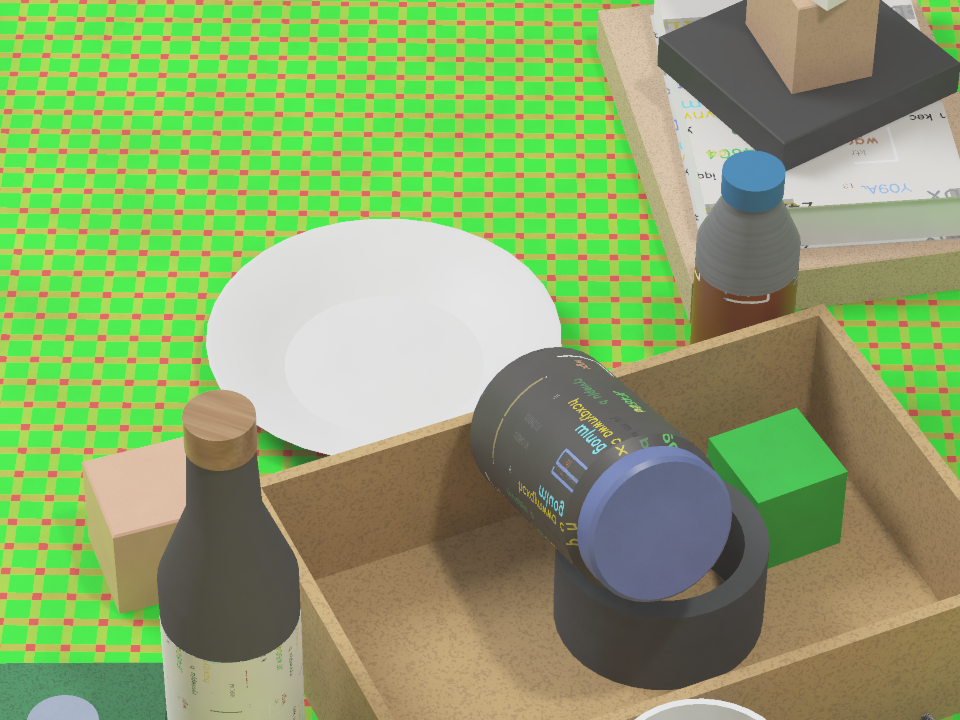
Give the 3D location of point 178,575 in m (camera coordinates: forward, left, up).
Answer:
(1.559, 0.126, -0.090)

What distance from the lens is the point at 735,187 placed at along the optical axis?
1759mm

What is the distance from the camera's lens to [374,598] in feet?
5.757

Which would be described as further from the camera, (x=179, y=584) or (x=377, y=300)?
(x=377, y=300)

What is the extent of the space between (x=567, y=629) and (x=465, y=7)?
48.8 cm

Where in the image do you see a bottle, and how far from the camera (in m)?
[228,580], 1.550 m

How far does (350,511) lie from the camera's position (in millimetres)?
1742

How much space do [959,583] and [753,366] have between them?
151 millimetres

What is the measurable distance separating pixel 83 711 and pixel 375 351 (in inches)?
14.67

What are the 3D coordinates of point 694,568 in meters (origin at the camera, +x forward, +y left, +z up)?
(1.633, -0.094, -0.091)

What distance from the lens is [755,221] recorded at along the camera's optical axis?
1.770 m

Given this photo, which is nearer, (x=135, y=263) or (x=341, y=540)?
(x=341, y=540)

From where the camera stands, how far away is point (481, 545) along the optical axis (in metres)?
1.780

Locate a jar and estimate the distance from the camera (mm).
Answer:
(601, 474), 1615 mm

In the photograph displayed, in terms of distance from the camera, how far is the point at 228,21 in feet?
6.815

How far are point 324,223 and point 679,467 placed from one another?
0.399 meters

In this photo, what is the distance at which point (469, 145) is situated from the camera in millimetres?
2001

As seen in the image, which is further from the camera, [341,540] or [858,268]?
[858,268]

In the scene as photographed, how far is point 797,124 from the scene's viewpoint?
1.893 m
